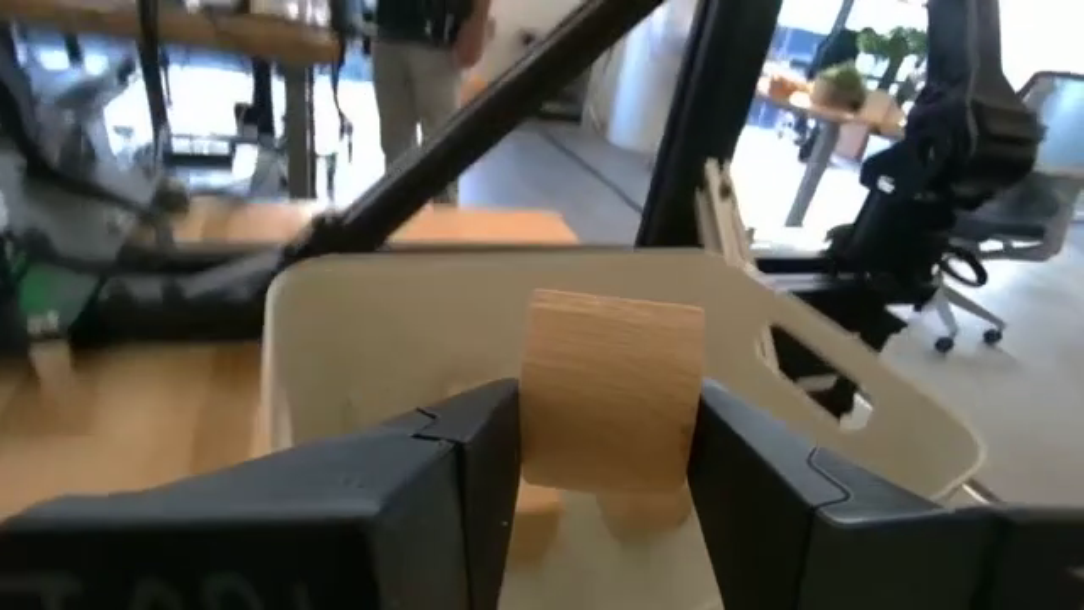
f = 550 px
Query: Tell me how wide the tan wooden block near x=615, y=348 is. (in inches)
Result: 1.2 inches.
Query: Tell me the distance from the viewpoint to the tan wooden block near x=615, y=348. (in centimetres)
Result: 9.6 centimetres.
